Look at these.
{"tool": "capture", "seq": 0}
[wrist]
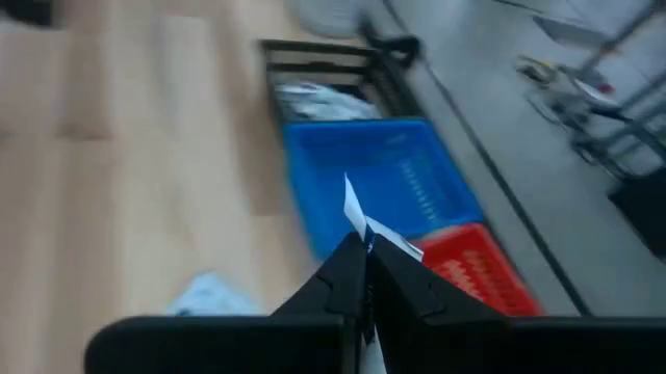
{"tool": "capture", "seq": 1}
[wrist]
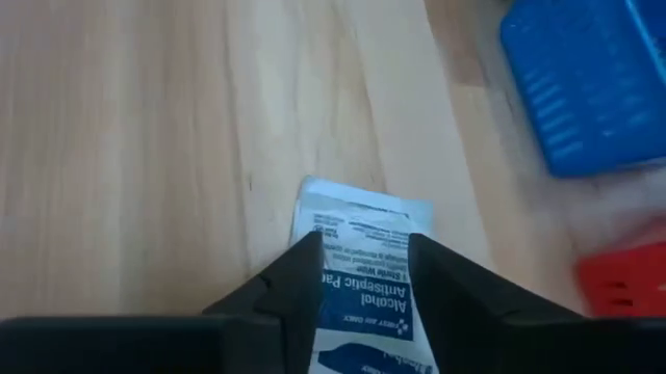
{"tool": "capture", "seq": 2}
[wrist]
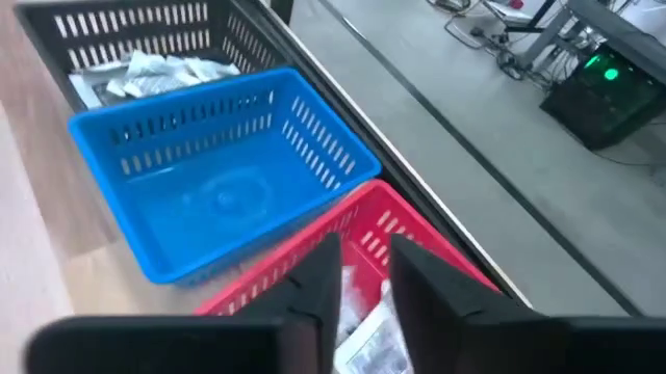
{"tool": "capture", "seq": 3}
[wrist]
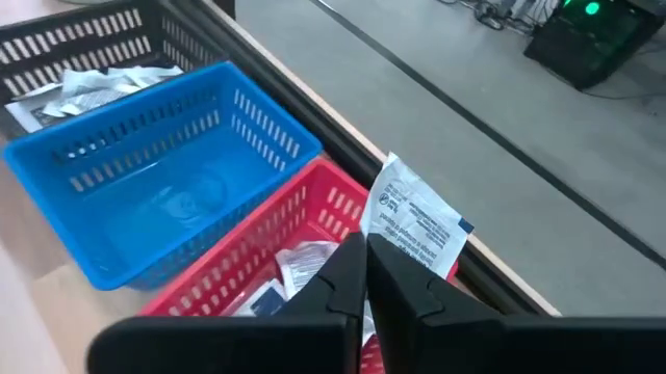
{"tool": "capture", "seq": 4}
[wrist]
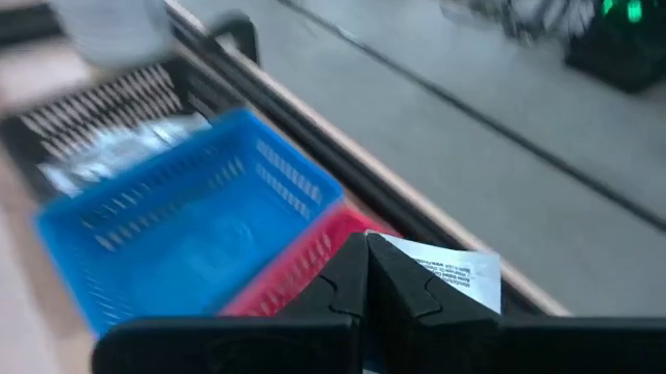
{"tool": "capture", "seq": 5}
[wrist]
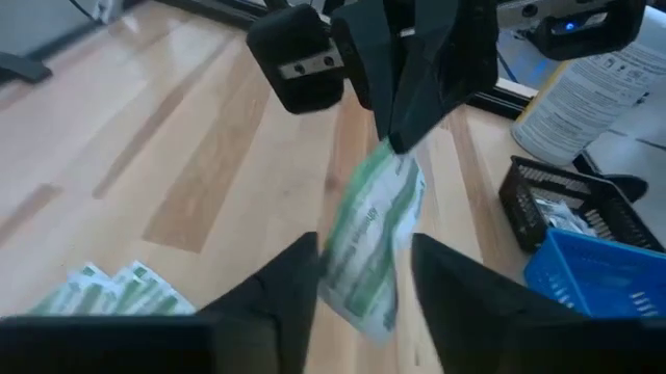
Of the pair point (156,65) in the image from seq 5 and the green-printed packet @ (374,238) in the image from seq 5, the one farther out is point (156,65) in the image from seq 5.
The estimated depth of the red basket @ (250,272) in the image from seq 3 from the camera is 22.3 cm.
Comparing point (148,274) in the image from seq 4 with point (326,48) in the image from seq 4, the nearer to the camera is point (148,274) in the image from seq 4.
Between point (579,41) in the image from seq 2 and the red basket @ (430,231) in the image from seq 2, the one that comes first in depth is the red basket @ (430,231) in the image from seq 2.
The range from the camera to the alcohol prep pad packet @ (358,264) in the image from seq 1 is 11.6 cm.
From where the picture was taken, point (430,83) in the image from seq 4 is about 204.7 cm away.
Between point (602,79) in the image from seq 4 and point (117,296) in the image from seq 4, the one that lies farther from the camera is point (602,79) in the image from seq 4.
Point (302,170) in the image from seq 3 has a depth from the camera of 22.2 cm.
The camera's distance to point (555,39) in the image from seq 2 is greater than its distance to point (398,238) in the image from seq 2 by 244.6 cm.
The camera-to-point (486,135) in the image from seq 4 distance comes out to 175.1 cm.
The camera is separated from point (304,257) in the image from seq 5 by 8.6 cm.
